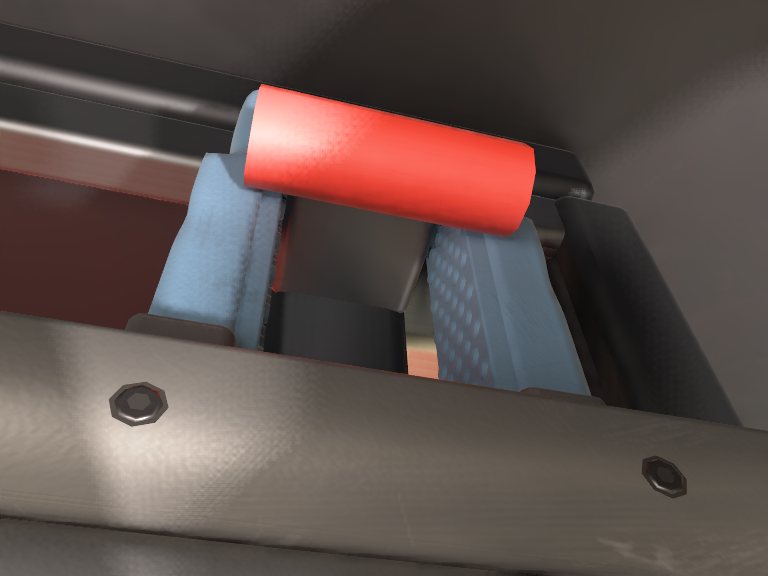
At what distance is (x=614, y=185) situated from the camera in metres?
0.226

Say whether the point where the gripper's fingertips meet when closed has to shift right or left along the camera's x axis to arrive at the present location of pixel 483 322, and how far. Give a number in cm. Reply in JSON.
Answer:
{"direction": "right", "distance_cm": 1.9}

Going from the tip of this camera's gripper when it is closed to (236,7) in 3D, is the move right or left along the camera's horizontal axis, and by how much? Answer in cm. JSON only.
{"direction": "left", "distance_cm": 3.6}

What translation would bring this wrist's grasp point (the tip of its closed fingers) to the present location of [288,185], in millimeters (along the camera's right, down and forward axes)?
(-10, 14, -45)

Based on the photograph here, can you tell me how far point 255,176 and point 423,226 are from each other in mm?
39

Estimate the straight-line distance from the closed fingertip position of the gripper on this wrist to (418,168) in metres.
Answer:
0.048

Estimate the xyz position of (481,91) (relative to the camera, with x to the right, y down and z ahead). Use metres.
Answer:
(0.029, -0.059, 0.204)

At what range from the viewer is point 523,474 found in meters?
0.064

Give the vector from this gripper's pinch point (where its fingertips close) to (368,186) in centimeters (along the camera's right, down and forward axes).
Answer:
(0.2, 1.4, -4.5)

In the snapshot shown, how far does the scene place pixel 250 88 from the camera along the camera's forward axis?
0.191m

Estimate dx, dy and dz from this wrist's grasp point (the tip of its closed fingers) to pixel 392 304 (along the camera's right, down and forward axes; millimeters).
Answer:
(6, 33, -6)

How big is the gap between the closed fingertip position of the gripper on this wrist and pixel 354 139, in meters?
0.048

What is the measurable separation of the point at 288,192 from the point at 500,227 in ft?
0.113

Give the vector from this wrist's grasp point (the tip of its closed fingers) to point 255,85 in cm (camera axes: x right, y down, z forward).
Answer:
(-3.2, -2.8, 4.3)

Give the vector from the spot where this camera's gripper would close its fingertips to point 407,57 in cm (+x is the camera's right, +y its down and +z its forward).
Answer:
(1.1, -3.7, 4.7)

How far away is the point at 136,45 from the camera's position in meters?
0.192

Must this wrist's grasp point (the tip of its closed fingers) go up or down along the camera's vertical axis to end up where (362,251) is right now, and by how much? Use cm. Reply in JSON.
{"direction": "down", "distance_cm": 2.2}

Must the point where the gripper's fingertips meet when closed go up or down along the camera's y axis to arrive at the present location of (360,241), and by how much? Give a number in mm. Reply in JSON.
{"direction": "down", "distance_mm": 21}

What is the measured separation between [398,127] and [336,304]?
4.8 cm

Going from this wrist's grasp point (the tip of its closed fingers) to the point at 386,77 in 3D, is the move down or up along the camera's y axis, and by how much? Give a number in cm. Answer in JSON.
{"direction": "up", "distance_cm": 3.2}
